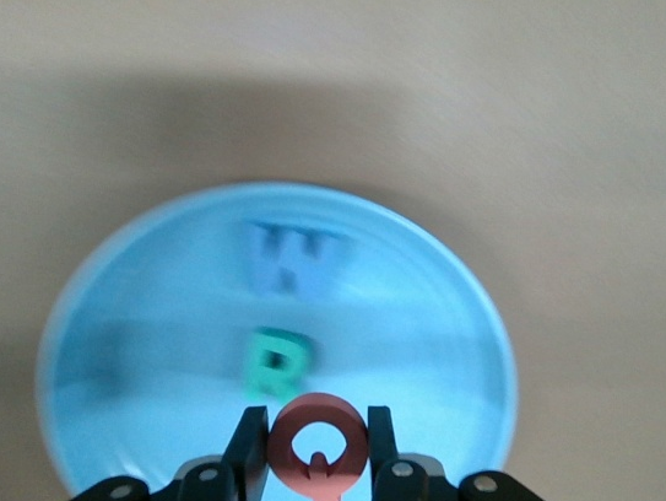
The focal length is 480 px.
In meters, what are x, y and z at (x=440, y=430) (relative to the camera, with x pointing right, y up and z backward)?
(0.050, -0.084, -0.218)

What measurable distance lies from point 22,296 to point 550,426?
25.2 centimetres

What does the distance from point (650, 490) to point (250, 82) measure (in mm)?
280

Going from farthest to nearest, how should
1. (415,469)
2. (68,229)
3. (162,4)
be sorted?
(68,229) → (162,4) → (415,469)

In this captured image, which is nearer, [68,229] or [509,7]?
[509,7]

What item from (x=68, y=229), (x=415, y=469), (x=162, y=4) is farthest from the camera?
(x=68, y=229)

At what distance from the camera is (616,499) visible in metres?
0.239

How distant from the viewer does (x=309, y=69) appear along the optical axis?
18.7cm

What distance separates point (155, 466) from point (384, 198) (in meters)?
0.162

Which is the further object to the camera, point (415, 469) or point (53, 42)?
point (53, 42)

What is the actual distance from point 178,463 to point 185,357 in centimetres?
5.4

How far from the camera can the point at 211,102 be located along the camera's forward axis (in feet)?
0.622

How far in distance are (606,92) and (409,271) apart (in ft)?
0.357

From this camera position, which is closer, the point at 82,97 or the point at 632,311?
the point at 82,97

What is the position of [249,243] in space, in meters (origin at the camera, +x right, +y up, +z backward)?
(-0.033, 0.003, -0.191)

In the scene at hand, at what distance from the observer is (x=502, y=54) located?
0.186 metres

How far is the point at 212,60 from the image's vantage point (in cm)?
18.6

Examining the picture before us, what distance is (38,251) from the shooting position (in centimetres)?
20.4

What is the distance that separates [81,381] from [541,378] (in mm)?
206

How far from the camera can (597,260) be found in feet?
0.678

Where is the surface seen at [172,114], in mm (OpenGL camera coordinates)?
(-64, 54, -191)

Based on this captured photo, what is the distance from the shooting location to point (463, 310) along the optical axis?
0.199 m

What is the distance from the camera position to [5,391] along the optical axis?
0.723 ft
